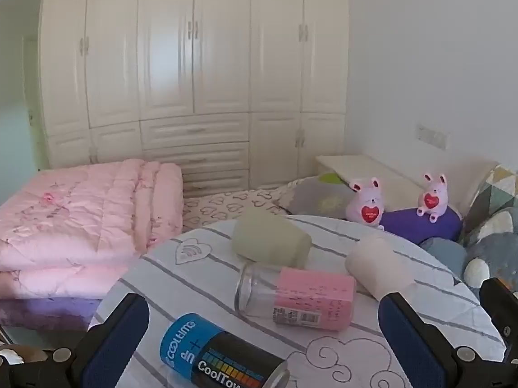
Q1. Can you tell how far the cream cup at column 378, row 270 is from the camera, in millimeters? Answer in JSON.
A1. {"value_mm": 335}

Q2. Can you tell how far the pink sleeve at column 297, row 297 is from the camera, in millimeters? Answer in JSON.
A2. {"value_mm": 289}

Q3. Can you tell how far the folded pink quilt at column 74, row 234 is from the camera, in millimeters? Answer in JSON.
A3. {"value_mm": 755}

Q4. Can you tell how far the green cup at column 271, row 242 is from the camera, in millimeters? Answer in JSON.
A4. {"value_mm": 391}

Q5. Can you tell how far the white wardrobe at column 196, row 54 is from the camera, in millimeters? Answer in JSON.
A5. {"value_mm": 1665}

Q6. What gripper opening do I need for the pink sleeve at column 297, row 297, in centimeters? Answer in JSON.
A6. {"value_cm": 6.5}

